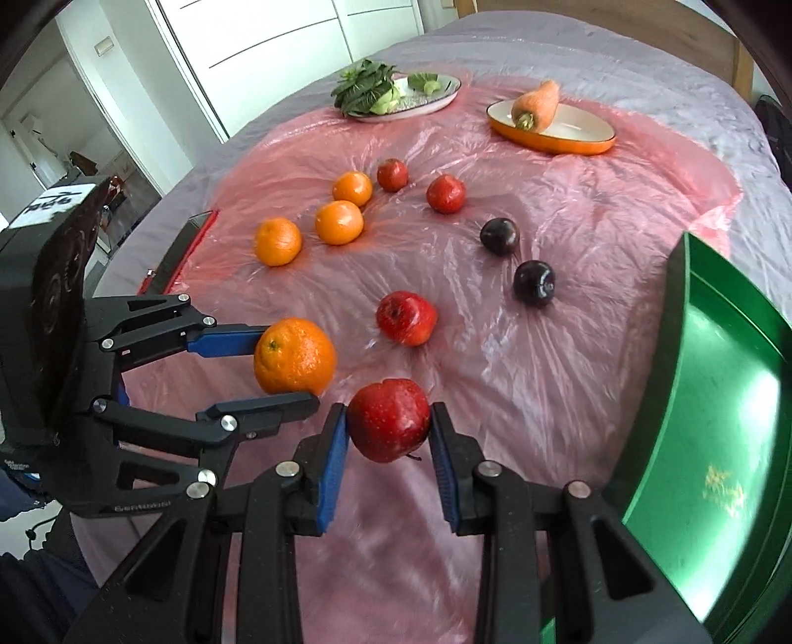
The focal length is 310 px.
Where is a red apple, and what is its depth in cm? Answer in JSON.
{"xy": [389, 420], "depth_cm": 10.3}
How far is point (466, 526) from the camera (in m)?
0.063
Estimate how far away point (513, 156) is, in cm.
25.2
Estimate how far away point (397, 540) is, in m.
0.131
